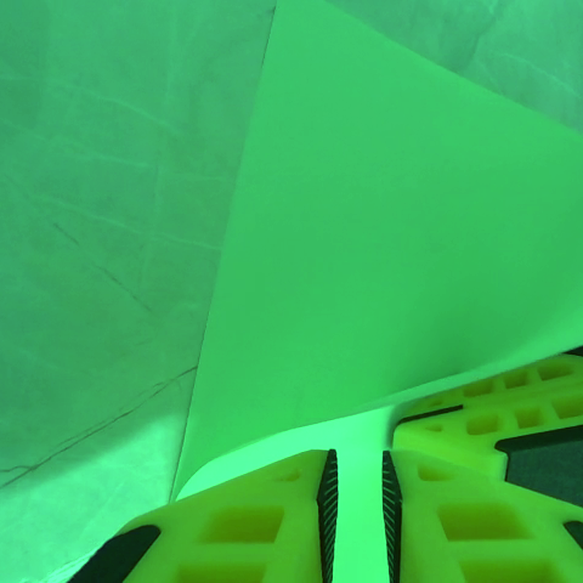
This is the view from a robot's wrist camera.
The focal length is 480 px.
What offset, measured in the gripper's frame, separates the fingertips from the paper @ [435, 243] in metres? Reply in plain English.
Looks like 0.020 m to the right, 0.030 m up and 0.049 m forward.

